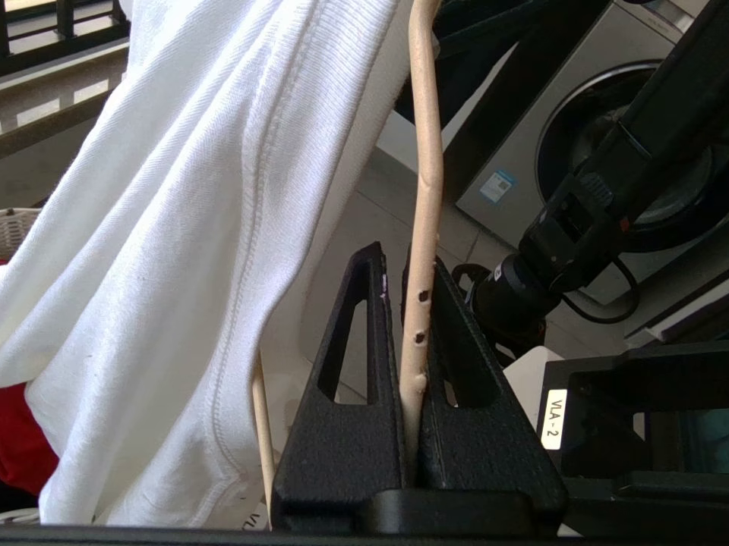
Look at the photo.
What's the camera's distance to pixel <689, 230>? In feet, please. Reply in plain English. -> The image puts pixel <689, 230> at a depth of 4.6 feet.
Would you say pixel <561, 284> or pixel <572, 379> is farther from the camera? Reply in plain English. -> Comparing pixel <561, 284> with pixel <572, 379>, the object at greater depth is pixel <561, 284>.
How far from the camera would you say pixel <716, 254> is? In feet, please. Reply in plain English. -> Measured from the camera, pixel <716, 254> is 4.9 feet away.
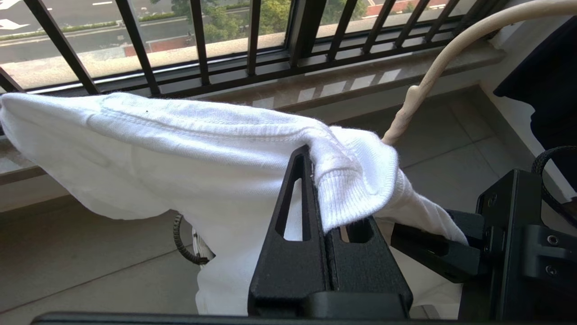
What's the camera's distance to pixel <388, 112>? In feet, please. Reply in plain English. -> The image puts pixel <388, 112> at a depth of 4.1 feet.
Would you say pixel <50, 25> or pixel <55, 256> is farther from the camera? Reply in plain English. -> Comparing pixel <50, 25> with pixel <55, 256>, the object at greater depth is pixel <55, 256>.
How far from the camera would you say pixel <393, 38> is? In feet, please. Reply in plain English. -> Measured from the camera, pixel <393, 38> is 3.3 feet away.
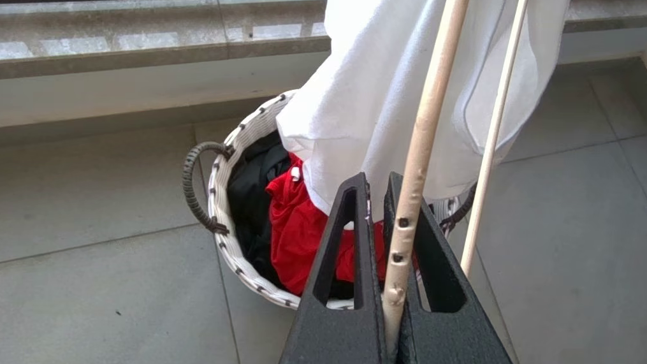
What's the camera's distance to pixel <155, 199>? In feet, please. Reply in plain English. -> The image puts pixel <155, 199> at a depth of 3.1 feet.
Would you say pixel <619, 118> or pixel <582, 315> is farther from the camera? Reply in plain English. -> Comparing pixel <619, 118> with pixel <582, 315>, the object at greater depth is pixel <619, 118>.
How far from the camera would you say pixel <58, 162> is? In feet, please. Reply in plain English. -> Measured from the camera, pixel <58, 162> is 3.1 feet away.
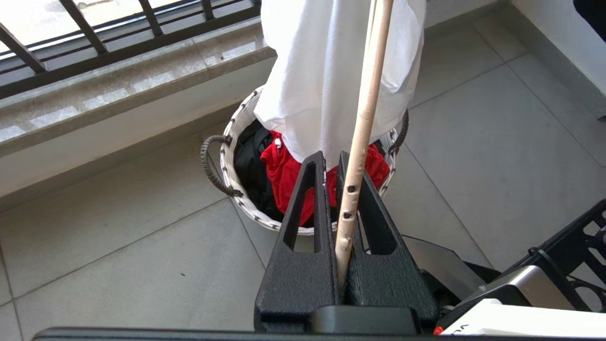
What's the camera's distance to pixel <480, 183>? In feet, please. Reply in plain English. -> The image puts pixel <480, 183> at a depth of 3.6 feet.
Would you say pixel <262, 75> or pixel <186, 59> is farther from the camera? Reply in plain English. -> Comparing pixel <262, 75> with pixel <186, 59>, the object at greater depth is pixel <262, 75>.
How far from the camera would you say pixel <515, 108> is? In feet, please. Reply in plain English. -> Measured from the camera, pixel <515, 108> is 4.0 feet away.
